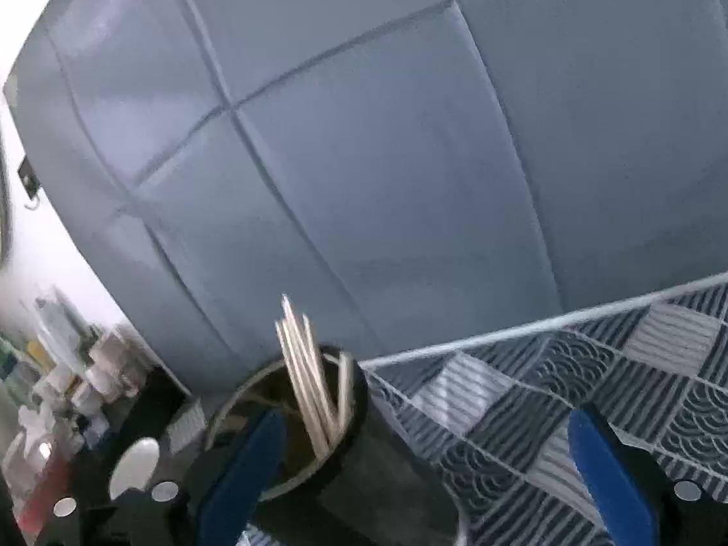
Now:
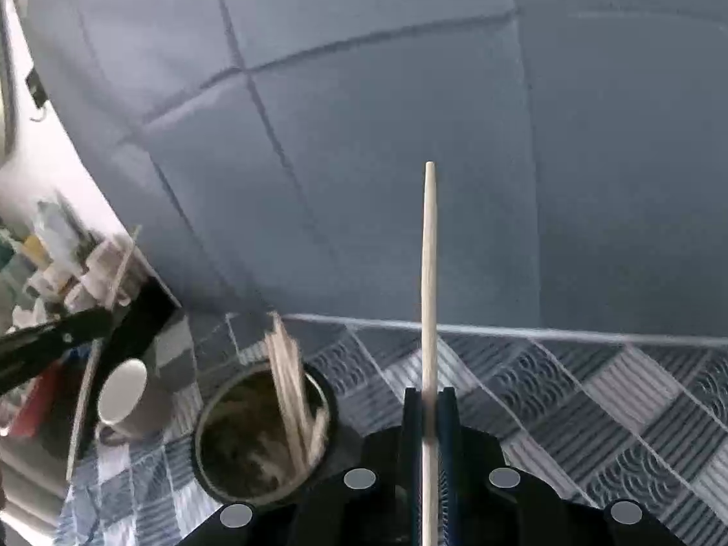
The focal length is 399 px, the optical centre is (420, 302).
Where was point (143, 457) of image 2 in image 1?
hidden
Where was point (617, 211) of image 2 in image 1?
[597, 155]
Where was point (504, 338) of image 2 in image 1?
[529, 334]
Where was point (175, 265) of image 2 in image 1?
[180, 346]
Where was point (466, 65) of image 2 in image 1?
[425, 52]
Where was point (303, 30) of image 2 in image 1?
[278, 57]
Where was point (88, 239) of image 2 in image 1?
[89, 334]
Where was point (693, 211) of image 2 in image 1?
[664, 133]
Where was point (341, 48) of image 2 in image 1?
[314, 65]
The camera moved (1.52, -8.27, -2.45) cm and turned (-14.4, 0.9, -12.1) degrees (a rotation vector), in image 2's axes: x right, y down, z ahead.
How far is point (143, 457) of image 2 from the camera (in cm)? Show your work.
In image 1: hidden, so can't triangulate
Depth by eye ≈ 40.2 cm
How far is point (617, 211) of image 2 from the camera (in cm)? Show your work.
In image 1: (597, 155)
Lens distortion: too large to triangulate
Depth by eye ≈ 27.4 cm
